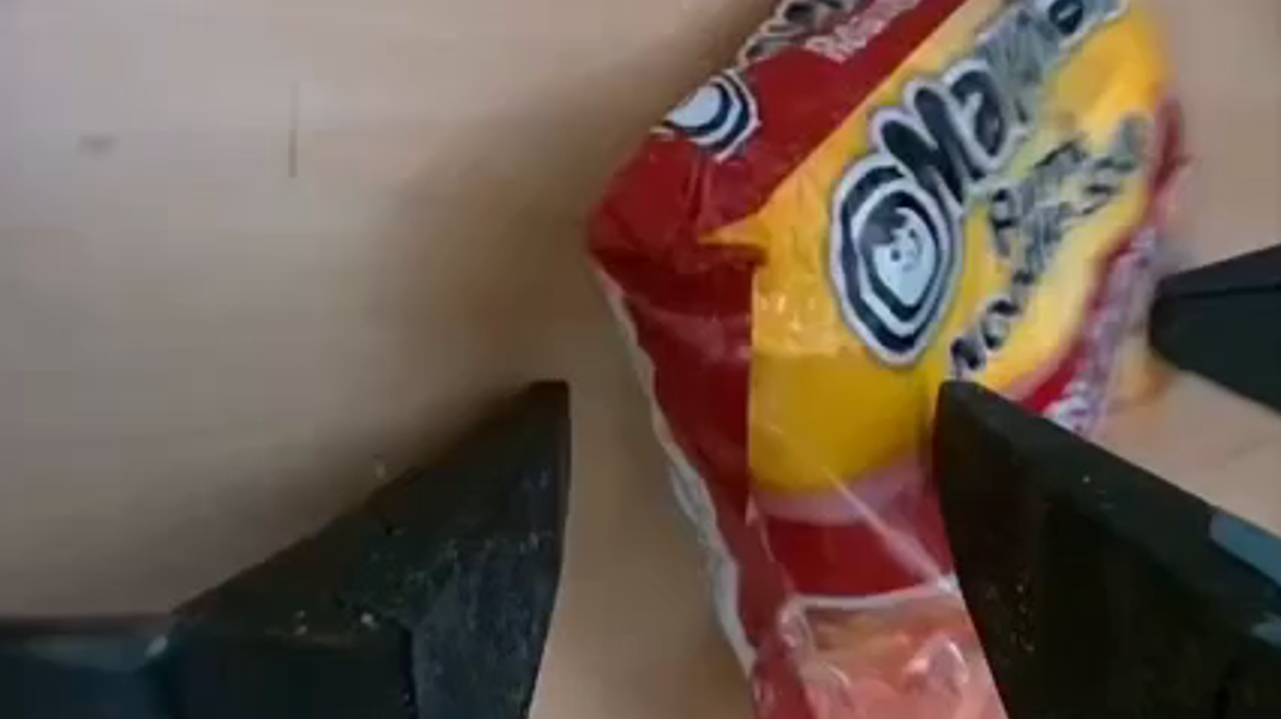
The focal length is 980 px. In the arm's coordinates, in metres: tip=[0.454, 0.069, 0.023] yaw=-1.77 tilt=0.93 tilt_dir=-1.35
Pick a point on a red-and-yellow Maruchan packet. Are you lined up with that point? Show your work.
Red-and-yellow Maruchan packet: at (873, 233)
Spot straight below the gripper: (748, 418)
Error right in the picture ≈ 0.018 m
Error up in the picture ≈ 0.021 m
Picture right, in the arm's axes = (cos(yaw), sin(yaw)) = (cos(-1.77), sin(-1.77)) = (-0.198, -0.980)
Picture up, in the arm's axes = (-sin(yaw), cos(yaw)) = (0.980, -0.198)
Move = error right × picture right + error up × picture up = 0.018 × (-0.198, -0.980) + 0.021 × (0.980, -0.198) = (0.017, -0.022) m
New position = tip + move = (0.454, 0.069) + (0.017, -0.022) = (0.471, 0.047) m
Length of the move = √(0.017² + (-0.022)²) = 0.028 m
Lined up (within 0.02 m)? 0.028 ≥ 0.02, so no
